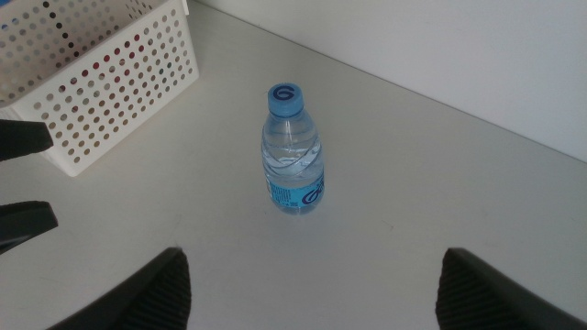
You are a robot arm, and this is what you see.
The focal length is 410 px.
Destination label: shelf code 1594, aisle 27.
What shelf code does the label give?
The label gives shelf code 1594.
How far does the bottle located at <294, 151> lie from the point of view of this shot?
0.407m
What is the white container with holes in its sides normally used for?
It is normally used for holding and storing small items.
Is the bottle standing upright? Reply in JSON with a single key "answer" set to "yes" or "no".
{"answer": "yes"}
Is the bottle located at <294, 151> more than 0.05m wide, edge to edge? (Y/N)
Y
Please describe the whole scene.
A clear plastic bottle with a blue cap and a blue label stands on a plain grey surface. Part of a white container with rows of holes is at the upper left. Dark gripper parts show at the left edge and along the bottom of the photo.
